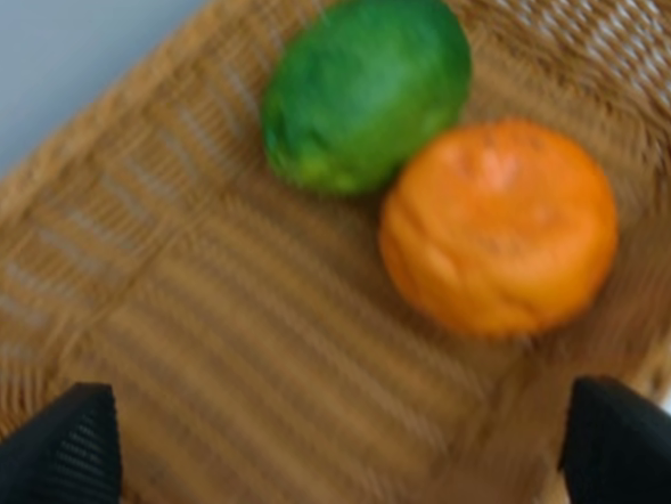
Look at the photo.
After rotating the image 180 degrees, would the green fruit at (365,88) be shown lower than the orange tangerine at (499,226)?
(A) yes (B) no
(A) yes
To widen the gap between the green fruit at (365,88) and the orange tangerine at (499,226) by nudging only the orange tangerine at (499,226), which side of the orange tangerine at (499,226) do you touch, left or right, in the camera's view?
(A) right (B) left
(B) left
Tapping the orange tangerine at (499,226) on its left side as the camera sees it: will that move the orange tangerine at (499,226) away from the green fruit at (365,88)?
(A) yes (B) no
(A) yes
